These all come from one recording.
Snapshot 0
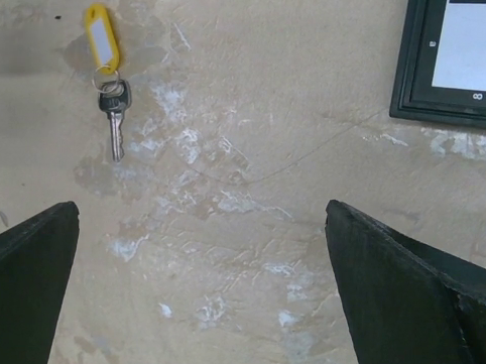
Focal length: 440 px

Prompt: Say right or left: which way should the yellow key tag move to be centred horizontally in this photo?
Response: Right.

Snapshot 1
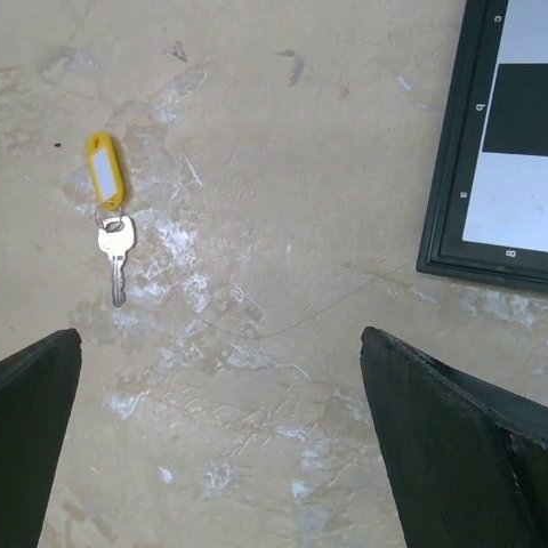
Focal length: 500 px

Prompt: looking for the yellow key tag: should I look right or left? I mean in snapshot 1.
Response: Left.

